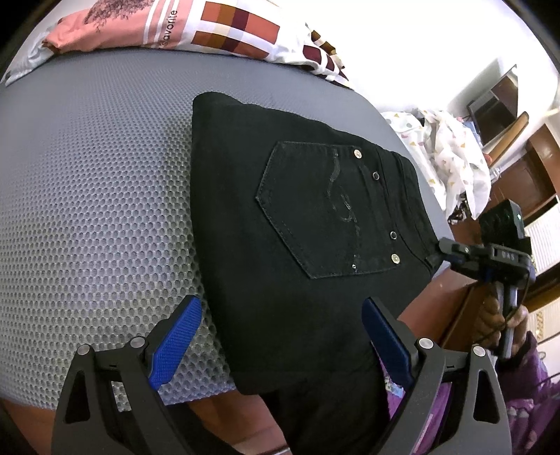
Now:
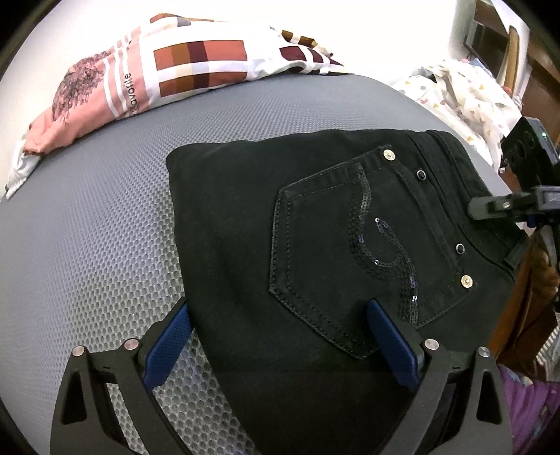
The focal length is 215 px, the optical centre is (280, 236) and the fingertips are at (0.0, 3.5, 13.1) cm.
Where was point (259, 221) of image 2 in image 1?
[259, 156]
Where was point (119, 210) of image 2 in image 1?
[131, 125]
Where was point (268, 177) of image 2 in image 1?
[271, 132]
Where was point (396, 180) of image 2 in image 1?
[356, 171]
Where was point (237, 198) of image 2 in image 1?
[246, 138]
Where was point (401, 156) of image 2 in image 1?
[365, 158]
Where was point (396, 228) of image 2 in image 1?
[351, 200]
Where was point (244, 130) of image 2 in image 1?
[250, 100]
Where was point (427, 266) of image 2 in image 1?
[368, 235]
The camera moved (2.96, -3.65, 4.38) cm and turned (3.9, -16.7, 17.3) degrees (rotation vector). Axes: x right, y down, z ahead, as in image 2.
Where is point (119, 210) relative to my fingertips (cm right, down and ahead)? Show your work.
In image 1: (131, 125)
Lens distortion: too large to triangulate
Depth by eye: about 16.4 cm
Right of the camera: about -15.5 cm
Down from the camera: about -2.4 cm
Offset = (right, down, depth) - fingertips = (-15.5, -2.4, 16.4) - (0.0, 3.5, 13.1) = (-15.5, -5.9, 3.3) cm
Is that point where the fingertips would close? no
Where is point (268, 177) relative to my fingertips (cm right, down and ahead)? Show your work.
In image 1: (271, 132)
Lens distortion: small
Without the rotation = (271, 132) rotated by (-3.9, 16.7, -17.3) degrees = (305, 146)
Parallax in x = 305 - 268 = 37 px
Pixels from centre = 305 - 280 = 25 px
Depth = (focal length * move right - pixels from centre * move ahead) / parallax = (215 * 2.96 - 25 * 4.38) / 37 = (636.4 - 109.5) / 37 = 526.9 / 37 = 14.2 cm
Right of the camera = (x - centre x) * depth / focal length = (268 - 280) * 14.2 / 215 = -0.8 cm
Down from the camera = (y - centre y) * depth / focal length = (177 - 236) * 14.2 / 215 = -3.9 cm
Offset = (right, down, depth) - fingertips = (-0.8, -3.9, 14.2) - (0.0, 3.5, 13.1) = (-0.8, -7.4, 1.1) cm
Is that point where the fingertips would close? no
